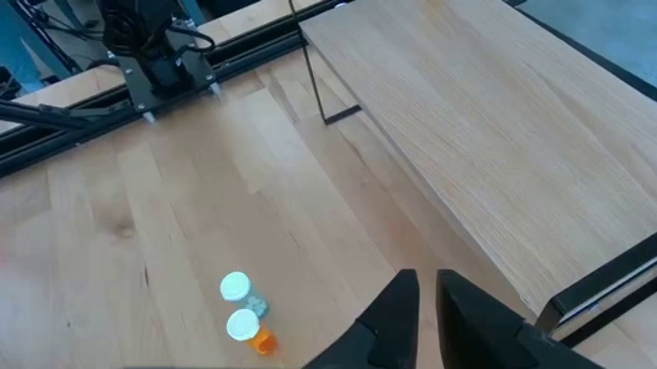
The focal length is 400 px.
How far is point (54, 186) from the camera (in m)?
0.556
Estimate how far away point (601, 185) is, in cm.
28.2
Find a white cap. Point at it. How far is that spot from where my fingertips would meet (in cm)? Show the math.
Where the fingertips would meet: at (425, 290), depth ≈ 10.9 cm
White cap: at (242, 323), depth ≈ 34.7 cm
Forward = object depth - fingertip depth = 34.7 - 10.9 = 23.8 cm
Right of the fingertips ≈ -13.6 cm
Down from the fingertips ≈ 7.0 cm
Distance = sqrt(forward^2 + right^2 + down^2) = sqrt(23.8^2 + (-13.6)^2 + 7.0^2) = 28.3 cm
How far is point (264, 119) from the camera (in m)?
0.586
